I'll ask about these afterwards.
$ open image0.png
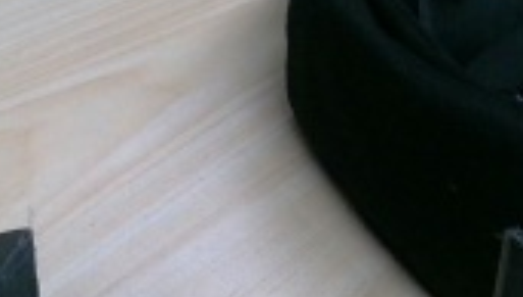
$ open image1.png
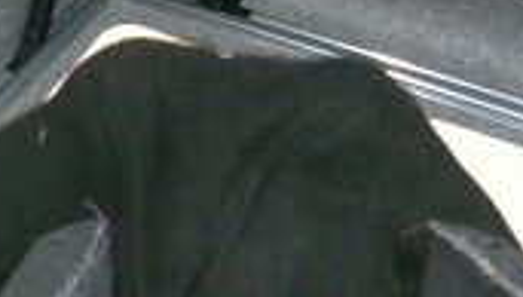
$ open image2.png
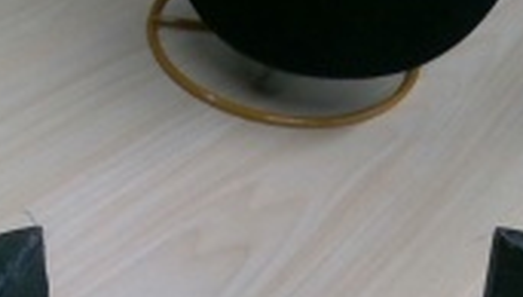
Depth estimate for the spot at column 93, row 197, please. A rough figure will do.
29 cm.
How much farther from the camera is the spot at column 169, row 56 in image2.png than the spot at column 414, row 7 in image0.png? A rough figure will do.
15 cm.
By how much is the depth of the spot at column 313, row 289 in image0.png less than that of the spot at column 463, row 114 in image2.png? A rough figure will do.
19 cm.
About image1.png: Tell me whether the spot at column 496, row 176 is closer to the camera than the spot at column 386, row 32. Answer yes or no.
Yes.
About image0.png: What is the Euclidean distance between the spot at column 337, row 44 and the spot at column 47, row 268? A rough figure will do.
10 cm.
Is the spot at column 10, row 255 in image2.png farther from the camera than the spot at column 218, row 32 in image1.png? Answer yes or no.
No.
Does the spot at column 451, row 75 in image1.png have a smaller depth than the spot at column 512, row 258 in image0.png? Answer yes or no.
No.
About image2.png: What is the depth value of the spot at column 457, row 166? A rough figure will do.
35 cm.
